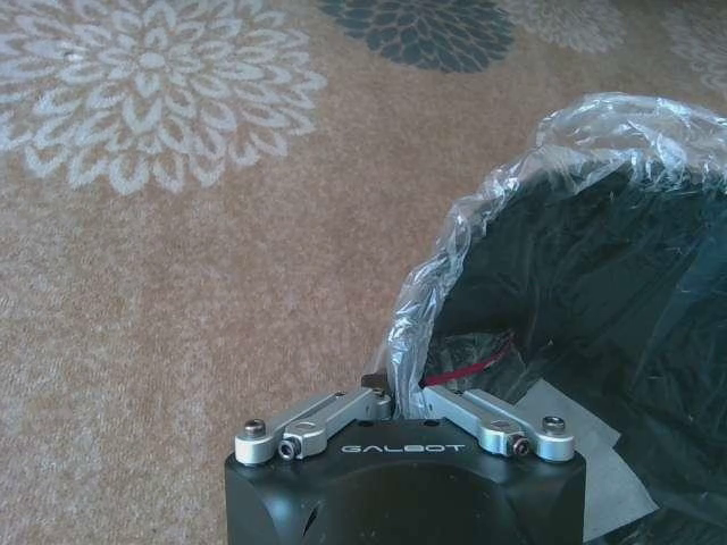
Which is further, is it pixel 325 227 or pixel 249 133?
pixel 249 133

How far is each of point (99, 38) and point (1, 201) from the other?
274mm

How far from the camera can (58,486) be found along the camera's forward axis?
340 millimetres

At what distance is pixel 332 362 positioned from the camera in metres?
0.44

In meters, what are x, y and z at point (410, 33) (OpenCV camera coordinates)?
(0.075, -0.413, 0.745)

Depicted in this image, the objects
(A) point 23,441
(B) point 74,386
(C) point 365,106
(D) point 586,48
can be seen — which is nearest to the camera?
(A) point 23,441

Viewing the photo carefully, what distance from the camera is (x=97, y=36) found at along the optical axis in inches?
22.69

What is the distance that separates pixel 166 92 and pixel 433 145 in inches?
13.94

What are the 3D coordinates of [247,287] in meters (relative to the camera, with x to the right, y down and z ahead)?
(-0.121, 0.008, 0.456)

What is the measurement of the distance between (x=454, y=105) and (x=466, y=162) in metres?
0.12

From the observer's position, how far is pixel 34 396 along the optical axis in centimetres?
36.5

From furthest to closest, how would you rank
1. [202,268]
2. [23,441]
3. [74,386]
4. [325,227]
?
[325,227] > [202,268] > [74,386] > [23,441]

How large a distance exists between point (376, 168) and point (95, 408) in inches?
15.90

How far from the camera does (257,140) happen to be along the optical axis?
0.56 metres

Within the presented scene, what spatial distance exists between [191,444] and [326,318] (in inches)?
6.64

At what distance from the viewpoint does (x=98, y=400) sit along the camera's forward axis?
375 millimetres

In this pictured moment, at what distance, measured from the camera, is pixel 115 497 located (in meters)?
0.34

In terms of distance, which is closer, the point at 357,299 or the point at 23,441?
the point at 23,441

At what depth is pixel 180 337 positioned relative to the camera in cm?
41.6

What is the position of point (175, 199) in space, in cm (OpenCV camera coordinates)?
(-20.8, -8.8, 48.7)

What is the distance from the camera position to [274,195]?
52.0 centimetres

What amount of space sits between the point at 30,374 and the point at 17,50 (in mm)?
414

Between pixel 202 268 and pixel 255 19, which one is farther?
pixel 255 19
